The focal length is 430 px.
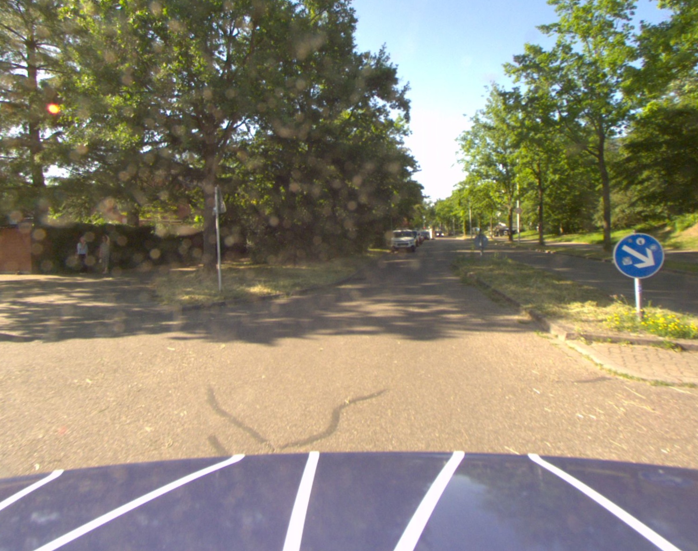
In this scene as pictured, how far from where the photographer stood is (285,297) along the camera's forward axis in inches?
435

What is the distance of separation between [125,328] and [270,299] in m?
3.52

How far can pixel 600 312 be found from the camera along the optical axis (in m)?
7.52

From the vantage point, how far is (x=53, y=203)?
13.8m

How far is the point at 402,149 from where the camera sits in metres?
31.4

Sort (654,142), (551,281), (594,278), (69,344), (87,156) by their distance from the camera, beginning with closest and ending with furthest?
1. (69,344)
2. (551,281)
3. (594,278)
4. (87,156)
5. (654,142)

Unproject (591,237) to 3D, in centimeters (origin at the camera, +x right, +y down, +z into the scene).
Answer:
(2102, -346, 3959)

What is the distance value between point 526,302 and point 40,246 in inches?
716

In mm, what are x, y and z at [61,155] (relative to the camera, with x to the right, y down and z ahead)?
(-9611, -3965, 13106)

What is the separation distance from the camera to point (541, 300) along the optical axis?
866cm

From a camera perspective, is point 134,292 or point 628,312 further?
point 134,292

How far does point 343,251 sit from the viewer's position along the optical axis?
68.8 feet

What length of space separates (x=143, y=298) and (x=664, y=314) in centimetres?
1156

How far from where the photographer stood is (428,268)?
1753 centimetres

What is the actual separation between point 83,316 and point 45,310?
161cm

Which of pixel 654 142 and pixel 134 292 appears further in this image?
pixel 654 142

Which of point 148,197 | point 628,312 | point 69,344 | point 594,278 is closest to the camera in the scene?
point 69,344

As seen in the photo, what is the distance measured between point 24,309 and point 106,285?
4142 mm

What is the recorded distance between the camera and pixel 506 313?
8.27 meters

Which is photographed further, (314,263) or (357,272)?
(314,263)

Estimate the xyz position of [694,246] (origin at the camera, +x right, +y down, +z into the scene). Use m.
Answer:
(18.46, -1.67, 24.81)

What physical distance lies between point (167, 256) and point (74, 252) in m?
6.25

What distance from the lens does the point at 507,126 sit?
104 feet
